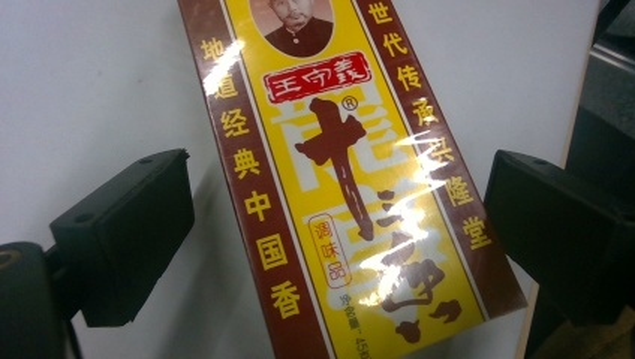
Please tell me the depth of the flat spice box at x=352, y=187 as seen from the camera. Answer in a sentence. In this image, the depth of the flat spice box at x=352, y=187 is roughly 7.9 centimetres.
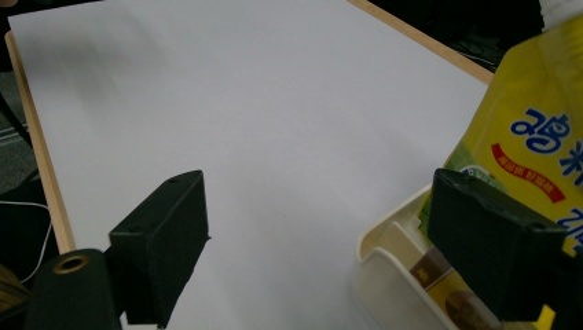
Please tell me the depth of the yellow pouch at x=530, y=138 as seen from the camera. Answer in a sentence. In this image, the depth of the yellow pouch at x=530, y=138 is roughly 14.4 centimetres.
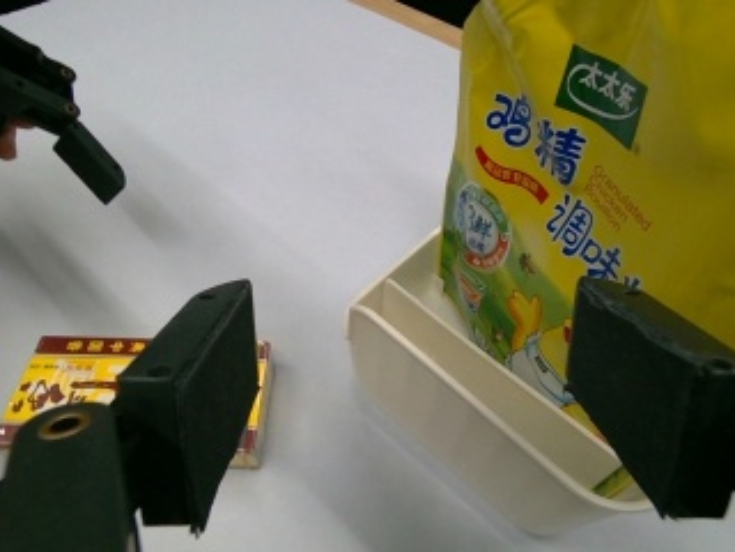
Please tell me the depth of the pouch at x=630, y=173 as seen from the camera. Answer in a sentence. In this image, the depth of the pouch at x=630, y=173 is roughly 14.2 centimetres.
